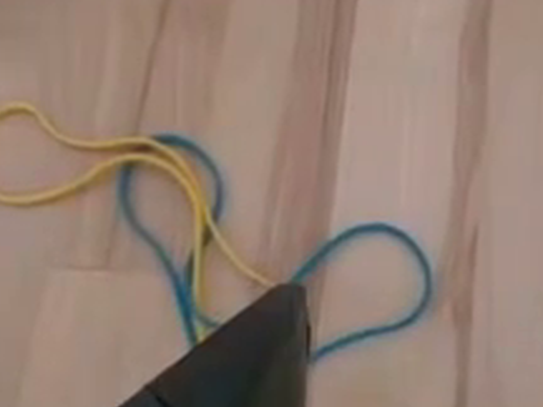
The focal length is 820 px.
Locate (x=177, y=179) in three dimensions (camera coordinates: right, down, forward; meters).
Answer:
(-0.031, -0.008, 0.281)

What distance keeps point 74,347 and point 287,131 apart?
0.324 feet

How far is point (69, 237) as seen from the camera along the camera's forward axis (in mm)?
283

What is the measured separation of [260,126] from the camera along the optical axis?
0.281 metres

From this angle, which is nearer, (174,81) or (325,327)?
(325,327)

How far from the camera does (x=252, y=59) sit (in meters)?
0.289

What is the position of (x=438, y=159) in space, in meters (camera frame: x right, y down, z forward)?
(0.055, -0.015, 0.264)

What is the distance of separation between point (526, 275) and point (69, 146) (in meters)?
0.162

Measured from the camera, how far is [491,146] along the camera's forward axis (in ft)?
0.857

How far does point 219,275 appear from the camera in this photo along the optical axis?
268mm

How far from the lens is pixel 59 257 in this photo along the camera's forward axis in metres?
0.282

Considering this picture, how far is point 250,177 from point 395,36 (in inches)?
2.77

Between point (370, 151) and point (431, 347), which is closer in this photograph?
point (431, 347)

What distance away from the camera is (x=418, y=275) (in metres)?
0.254

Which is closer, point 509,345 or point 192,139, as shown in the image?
point 509,345

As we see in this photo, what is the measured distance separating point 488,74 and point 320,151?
0.206 feet

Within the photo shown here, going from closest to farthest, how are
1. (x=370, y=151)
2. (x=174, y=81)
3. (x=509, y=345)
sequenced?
(x=509, y=345), (x=370, y=151), (x=174, y=81)

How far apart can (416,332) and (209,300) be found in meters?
0.067

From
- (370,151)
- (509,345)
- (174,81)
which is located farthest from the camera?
(174,81)

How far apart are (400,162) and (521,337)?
6.8cm

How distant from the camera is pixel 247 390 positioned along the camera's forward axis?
0.246 ft

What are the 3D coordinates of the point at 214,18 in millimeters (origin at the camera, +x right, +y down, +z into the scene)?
(-20, -67, 297)

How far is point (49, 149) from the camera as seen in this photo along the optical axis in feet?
0.969
